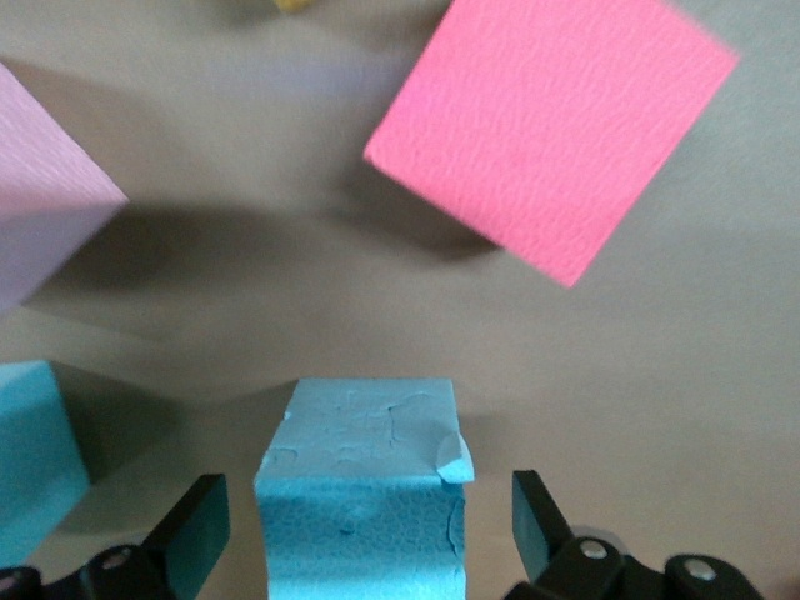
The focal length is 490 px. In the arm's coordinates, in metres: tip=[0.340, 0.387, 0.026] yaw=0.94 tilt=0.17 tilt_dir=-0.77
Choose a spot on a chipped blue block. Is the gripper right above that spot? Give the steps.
Chipped blue block: at (365, 471)
Where the gripper would land: (370, 478)
Error right in the image ≈ 0.001 m
Error up in the image ≈ 0.023 m
Image right, in the arm's axes = (cos(yaw), sin(yaw)) = (cos(0.94), sin(0.94)) = (0.590, 0.808)
Image up, in the arm's axes = (-sin(yaw), cos(yaw)) = (-0.808, 0.590)
Move = error right · image right + error up · image up = 0.001 · (0.590, 0.808) + 0.023 · (-0.808, 0.590) = (-0.018, 0.014) m
New position = tip + move = (0.340, 0.387) + (-0.018, 0.014) = (0.322, 0.401) m
Distance to move = √((-0.018)² + 0.014²) = 0.023 m
Lined up (within 0.02 m)? 0.023 ≥ 0.02, so no
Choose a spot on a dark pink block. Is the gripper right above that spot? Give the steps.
Dark pink block: at (534, 119)
Where the gripper would land: (370, 478)
Error right in the image ≈ 0.041 m
Error up in the image ≈ 0.112 m
Image right, in the arm's axes = (cos(yaw), sin(yaw)) = (cos(0.94), sin(0.94)) = (0.590, 0.808)
Image up, in the arm's axes = (-sin(yaw), cos(yaw)) = (-0.808, 0.590)
Move = error right · image right + error up · image up = 0.041 · (0.590, 0.808) + 0.112 · (-0.808, 0.590) = (-0.066, 0.099) m
New position = tip + move = (0.340, 0.387) + (-0.066, 0.099) = (0.274, 0.486) m
Distance to move = √((-0.066)² + 0.099²) = 0.119 m
Lined up (within 0.02 m)? 0.119 ≥ 0.02, so no
